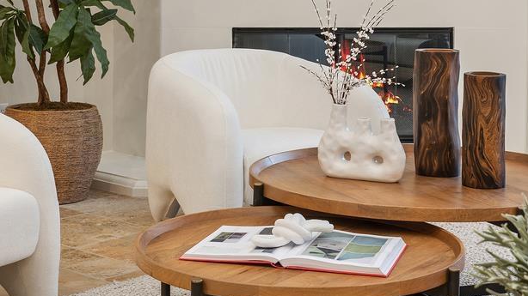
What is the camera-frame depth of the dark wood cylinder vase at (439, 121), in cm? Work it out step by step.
Edge pixels: (436, 48), (436, 177)
Physical span across the line of sight ≈ 40.9 cm
Apparent span = 177 − 48 = 129 px
Focal length ≈ 1120 px
Distance = focal length × physical span ÷ apparent span = 1120 × 40.9 ÷ 129 = 355.1 cm
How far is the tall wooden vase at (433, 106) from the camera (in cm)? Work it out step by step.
Edge pixels: (436, 48), (437, 177)
Physical span across the line of sight ≈ 40.9 cm
Apparent span = √((437 − 436)² + (177 − 48)²) = 129 px
Distance = focal length × physical span ÷ apparent span = 1120 × 40.9 ÷ 129 = 355.1 cm
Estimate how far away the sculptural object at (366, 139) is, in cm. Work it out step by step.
Edge pixels: (317, 152), (405, 152)
Physical span across the line of sight ≈ 27.1 cm
Apparent span = 405 − 317 = 88 px
Distance = focal length × physical span ÷ apparent span = 1120 × 27.1 ÷ 88 = 344.9 cm
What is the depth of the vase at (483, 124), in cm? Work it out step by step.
Edge pixels: (484, 72), (483, 189)
Physical span across the line of sight ≈ 35.1 cm
Apparent span = √((484 − 483)² + (189 − 72)²) = 117 px
Distance = focal length × physical span ÷ apparent span = 1120 × 35.1 ÷ 117 = 336.0 cm
